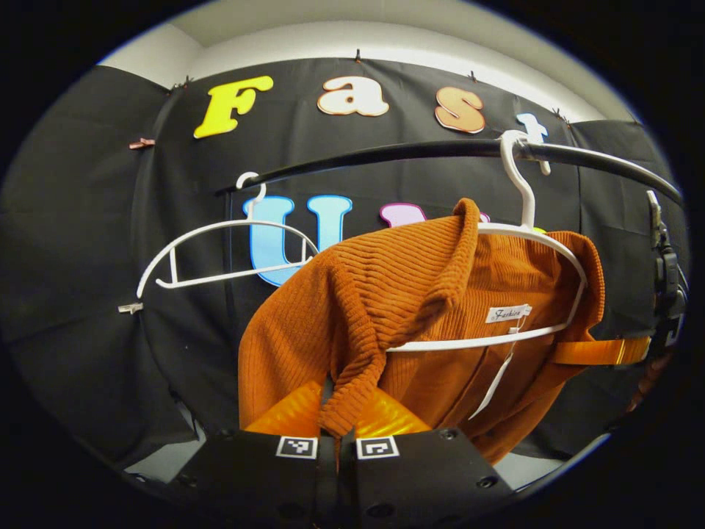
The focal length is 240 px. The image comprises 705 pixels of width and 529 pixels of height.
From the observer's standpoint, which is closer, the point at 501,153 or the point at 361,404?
the point at 361,404

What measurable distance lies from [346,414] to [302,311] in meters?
0.069

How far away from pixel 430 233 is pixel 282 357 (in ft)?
0.394

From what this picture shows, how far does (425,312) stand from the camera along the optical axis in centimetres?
9.7

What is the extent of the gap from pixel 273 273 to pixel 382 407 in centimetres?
64.0

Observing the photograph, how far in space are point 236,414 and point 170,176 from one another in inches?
48.02

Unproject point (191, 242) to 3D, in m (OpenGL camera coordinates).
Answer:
(-0.536, 0.088, -0.648)

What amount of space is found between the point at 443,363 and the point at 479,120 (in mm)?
931

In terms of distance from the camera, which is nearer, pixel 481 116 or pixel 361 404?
pixel 361 404

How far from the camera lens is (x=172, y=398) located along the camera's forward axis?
2.322 ft

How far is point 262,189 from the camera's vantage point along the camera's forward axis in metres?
0.373

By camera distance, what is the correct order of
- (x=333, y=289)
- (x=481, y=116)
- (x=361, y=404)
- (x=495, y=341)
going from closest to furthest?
(x=361, y=404) → (x=333, y=289) → (x=495, y=341) → (x=481, y=116)

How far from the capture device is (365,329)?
0.103 metres

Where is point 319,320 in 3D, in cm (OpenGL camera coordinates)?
(-1.8, -3.5, -12.4)

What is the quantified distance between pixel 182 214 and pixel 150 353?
65.8 centimetres

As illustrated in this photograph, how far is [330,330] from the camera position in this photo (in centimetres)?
12.2

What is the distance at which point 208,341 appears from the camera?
28.25 inches

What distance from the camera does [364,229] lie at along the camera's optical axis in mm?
672

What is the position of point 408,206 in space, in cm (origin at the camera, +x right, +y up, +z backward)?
(16.5, 19.0, -65.3)

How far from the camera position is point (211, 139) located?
598 mm

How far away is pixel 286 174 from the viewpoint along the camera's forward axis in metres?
0.288

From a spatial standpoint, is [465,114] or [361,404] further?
[465,114]

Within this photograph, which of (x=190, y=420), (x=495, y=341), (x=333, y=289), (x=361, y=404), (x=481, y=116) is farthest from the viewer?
(x=190, y=420)
